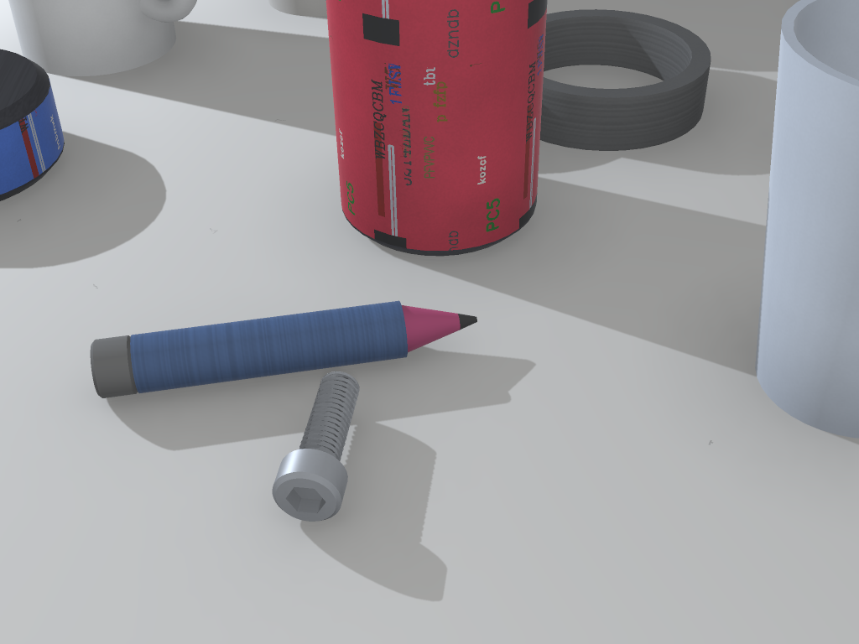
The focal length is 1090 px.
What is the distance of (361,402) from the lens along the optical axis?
0.328 metres

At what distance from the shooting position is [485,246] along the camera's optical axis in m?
0.388

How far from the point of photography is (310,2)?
1.841ft

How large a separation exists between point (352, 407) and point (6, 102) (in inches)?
8.02

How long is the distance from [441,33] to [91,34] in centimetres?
23.6

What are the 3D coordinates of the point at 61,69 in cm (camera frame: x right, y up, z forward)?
(-17.3, 11.9, 51.2)

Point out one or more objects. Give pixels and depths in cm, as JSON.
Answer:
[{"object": "marker", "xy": [265, 346], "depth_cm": 32.6}]

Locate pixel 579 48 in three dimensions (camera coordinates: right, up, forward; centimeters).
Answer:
(7.0, 12.8, 50.9)

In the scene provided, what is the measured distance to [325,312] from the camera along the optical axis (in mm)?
334

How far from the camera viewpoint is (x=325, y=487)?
0.919ft

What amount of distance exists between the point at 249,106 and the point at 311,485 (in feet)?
0.828

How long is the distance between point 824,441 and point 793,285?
1.95 inches

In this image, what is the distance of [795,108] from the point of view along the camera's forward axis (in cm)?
26.8

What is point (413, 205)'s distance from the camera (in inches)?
14.67

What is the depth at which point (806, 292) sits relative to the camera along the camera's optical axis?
0.955ft

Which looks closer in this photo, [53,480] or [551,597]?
[551,597]

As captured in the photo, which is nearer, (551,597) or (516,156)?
(551,597)

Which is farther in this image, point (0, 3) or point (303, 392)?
point (0, 3)
